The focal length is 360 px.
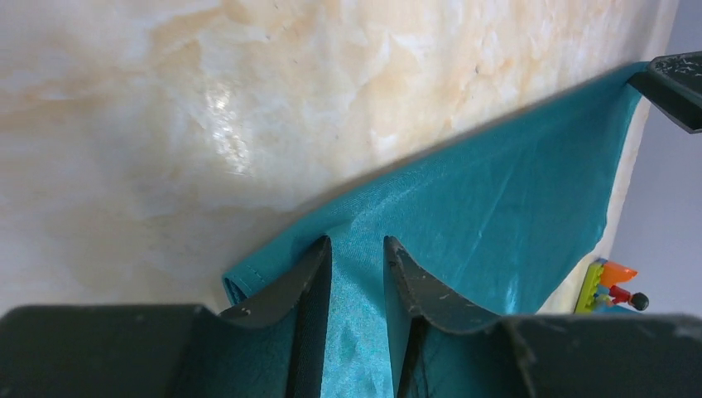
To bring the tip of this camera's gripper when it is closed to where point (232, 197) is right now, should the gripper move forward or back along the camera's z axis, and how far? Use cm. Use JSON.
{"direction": "back", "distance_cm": 3.0}

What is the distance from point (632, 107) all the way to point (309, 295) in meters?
0.49

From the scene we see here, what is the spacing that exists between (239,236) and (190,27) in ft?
0.22

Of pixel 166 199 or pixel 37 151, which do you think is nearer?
pixel 37 151

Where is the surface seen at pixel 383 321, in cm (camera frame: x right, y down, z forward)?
(1.5, 6.8, 19.8)

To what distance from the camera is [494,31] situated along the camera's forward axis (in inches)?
7.57

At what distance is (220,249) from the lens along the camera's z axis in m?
0.12

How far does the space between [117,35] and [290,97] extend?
51mm

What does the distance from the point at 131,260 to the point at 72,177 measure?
0.092 ft

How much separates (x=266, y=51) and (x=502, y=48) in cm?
14.8

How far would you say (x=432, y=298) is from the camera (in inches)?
3.34

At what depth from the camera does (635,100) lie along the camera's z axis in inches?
16.29

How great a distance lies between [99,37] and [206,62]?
25 millimetres

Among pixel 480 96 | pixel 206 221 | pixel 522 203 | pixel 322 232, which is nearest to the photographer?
pixel 206 221

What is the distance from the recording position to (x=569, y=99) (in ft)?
0.95

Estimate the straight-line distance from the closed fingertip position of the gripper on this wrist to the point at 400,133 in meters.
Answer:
0.06

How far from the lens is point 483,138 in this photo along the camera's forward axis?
0.22 m

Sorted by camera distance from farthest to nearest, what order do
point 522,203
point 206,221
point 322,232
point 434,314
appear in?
point 522,203, point 322,232, point 206,221, point 434,314

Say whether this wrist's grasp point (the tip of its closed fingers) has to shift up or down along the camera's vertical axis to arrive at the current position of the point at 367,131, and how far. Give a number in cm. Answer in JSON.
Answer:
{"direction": "up", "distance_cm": 4.8}

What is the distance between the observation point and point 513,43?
0.684ft

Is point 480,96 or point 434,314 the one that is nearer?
point 434,314

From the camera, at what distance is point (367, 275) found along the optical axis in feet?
0.58

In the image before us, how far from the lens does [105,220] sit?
9.6 centimetres

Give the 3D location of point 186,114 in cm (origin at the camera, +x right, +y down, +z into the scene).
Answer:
(-4.9, -2.4, 10.2)

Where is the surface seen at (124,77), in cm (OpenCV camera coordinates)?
(-5.9, -3.1, 9.0)

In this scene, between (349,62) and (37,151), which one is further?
(349,62)

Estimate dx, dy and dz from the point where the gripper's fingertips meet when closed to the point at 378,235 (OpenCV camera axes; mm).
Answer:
(11, -1, 26)
